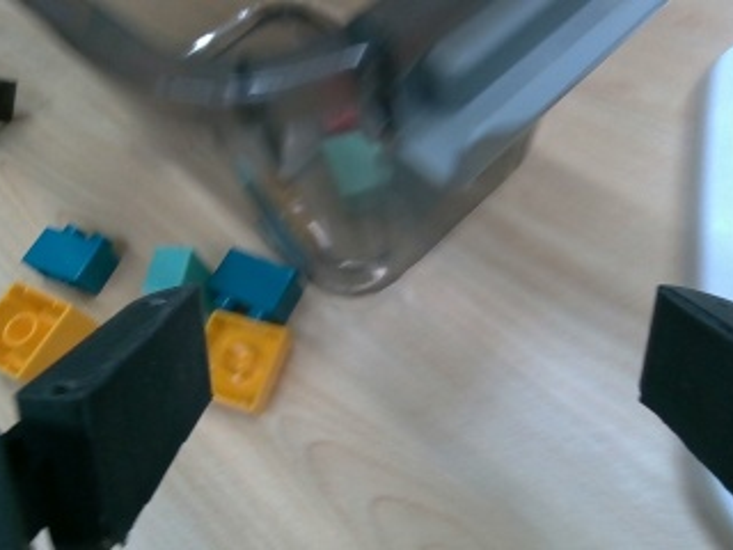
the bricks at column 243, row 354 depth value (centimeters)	19
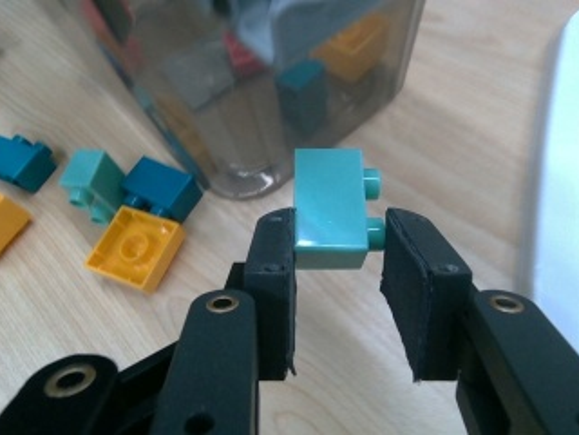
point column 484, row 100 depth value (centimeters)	20
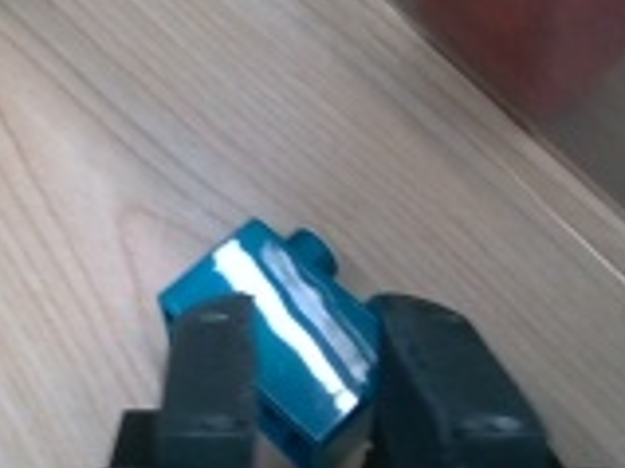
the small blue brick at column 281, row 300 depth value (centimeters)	10
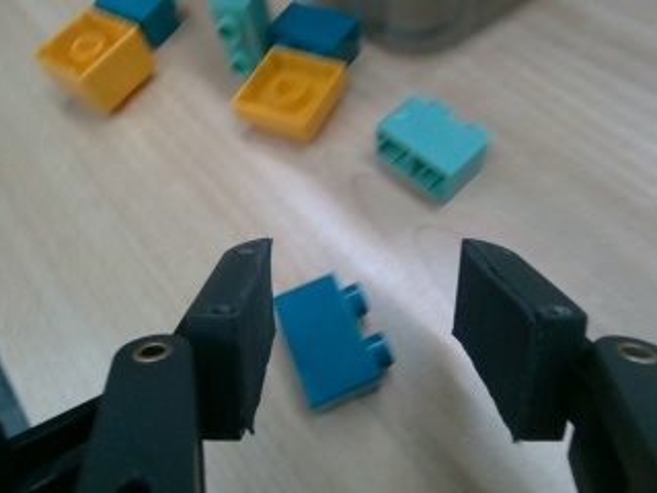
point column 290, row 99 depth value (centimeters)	16
